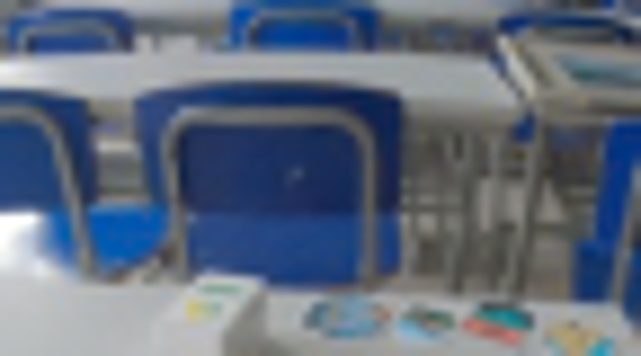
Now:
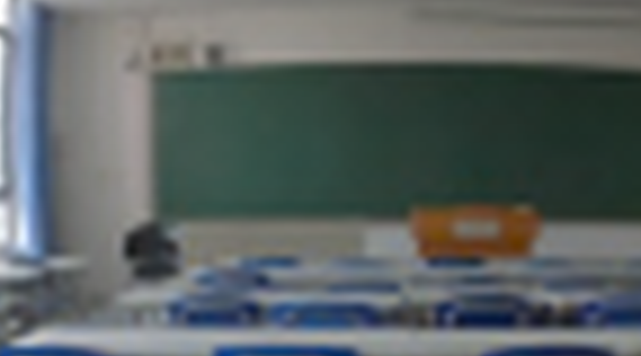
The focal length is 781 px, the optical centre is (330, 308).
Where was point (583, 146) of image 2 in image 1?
out of view
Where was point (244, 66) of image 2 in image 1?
out of view
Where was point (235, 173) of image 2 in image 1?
out of view
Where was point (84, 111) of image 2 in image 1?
out of view
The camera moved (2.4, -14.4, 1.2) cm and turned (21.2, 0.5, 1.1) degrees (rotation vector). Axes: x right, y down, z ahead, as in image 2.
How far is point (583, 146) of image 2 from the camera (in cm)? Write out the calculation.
Same point in image 1: out of view, so can't triangulate
Depth by eye ≈ 706.6 cm
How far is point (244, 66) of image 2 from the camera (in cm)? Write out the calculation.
Same point in image 1: out of view, so can't triangulate
Depth by eye ≈ 704.3 cm
